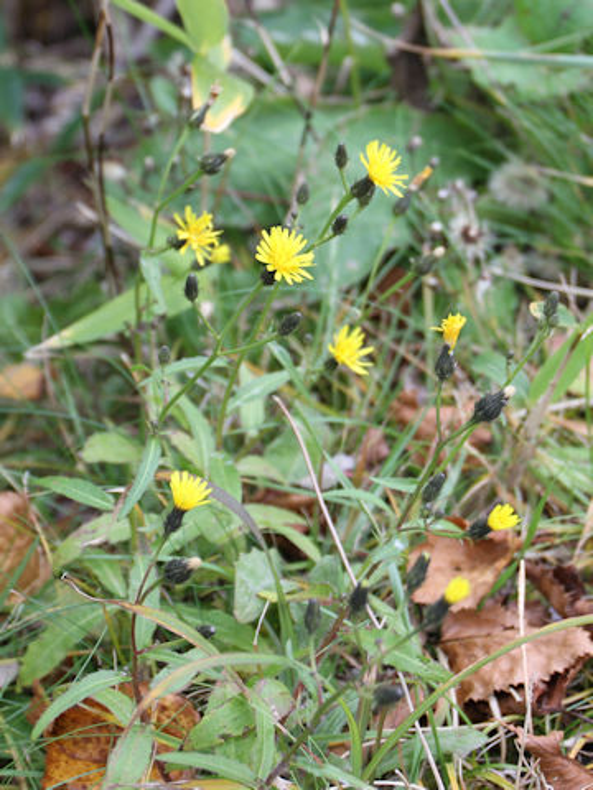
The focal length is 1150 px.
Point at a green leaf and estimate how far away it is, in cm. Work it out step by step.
Position in the image: (78, 697)
Endpoints: (32, 733), (122, 672)
Size in the image = sqrt((122 - 32)^2 + (733 - 672)^2) = 109 px
Real size ≈ 4.0 cm
Depth = focal length * real size / size in the image = 1150 * 4.0 / 109 = 42.2 cm
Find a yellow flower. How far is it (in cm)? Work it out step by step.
Position in the image: (196, 234)
Endpoints: (185, 209), (208, 257)
Size in the image = sqrt((208 - 185)^2 + (257 - 209)^2) = 53 px
Real size ≈ 2.3 cm
Depth = focal length * real size / size in the image = 1150 * 2.3 / 53 = 49.9 cm
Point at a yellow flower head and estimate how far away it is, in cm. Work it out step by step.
Position in the image: (284, 254)
Endpoints: (264, 231), (308, 278)
Size in the image = sqrt((308 - 264)^2 + (278 - 231)^2) = 64 px
Real size ≈ 2.5 cm
Depth = focal length * real size / size in the image = 1150 * 2.5 / 64 = 44.9 cm
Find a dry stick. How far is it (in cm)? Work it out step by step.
Position in the image: (323, 504)
Endpoints: (277, 395), (376, 627)
Size in the image = sqrt((376 - 277)^2 + (627 - 395)^2) = 252 px
Real size ≈ 10.3 cm
Depth = focal length * real size / size in the image = 1150 * 10.3 / 252 = 47.0 cm
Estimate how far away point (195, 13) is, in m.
0.61
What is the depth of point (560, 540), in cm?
53.1
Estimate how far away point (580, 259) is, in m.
0.69
